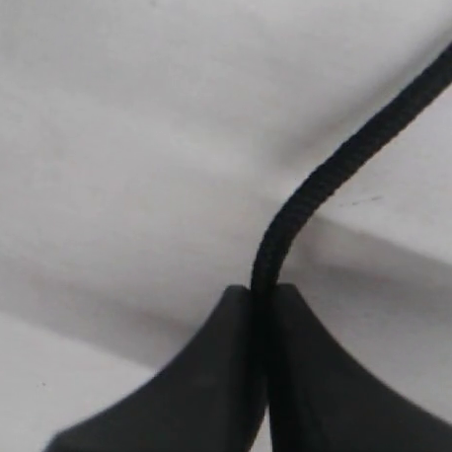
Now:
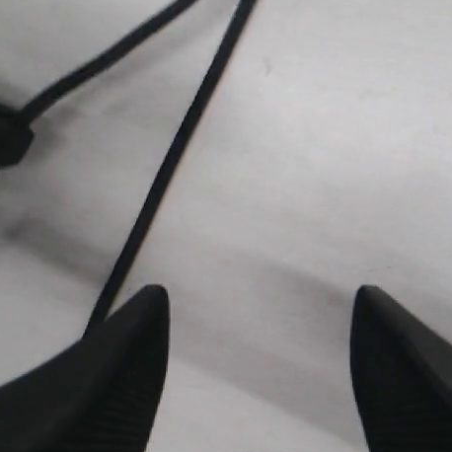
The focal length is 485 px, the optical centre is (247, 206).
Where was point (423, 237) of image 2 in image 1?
[430, 157]
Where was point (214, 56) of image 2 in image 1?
out of view
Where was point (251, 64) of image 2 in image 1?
out of view
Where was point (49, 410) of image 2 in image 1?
on the gripper
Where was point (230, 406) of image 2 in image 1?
hidden
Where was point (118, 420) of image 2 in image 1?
on the gripper
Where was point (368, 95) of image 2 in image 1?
out of view
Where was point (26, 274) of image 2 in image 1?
out of view
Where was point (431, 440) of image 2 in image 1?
on the gripper
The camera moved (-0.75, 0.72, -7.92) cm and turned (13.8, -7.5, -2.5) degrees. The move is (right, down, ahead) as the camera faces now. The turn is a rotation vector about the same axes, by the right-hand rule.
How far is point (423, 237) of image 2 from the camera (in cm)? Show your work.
Same point in image 1: (430, 157)
Lens distortion: small
With the camera's turn undone = (430, 157) rotated by (-13.8, 7.5, 2.5) degrees = (508, 285)
Shift in x = 508 − 423 = 85 px
Pixels from centre = 508 − 247 = 261 px
Depth = (focal length × move right − pixels from centre × move ahead) / shift = (485 × (-0.75) − 261 × (-7.92)) / 85 = (-363.75 − (-2067.12)) / 85 = 1703.37 / 85 = 20.0 cm
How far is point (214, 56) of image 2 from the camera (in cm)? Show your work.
Same point in image 1: out of view, so can't triangulate
Depth ≈ 22.2 cm
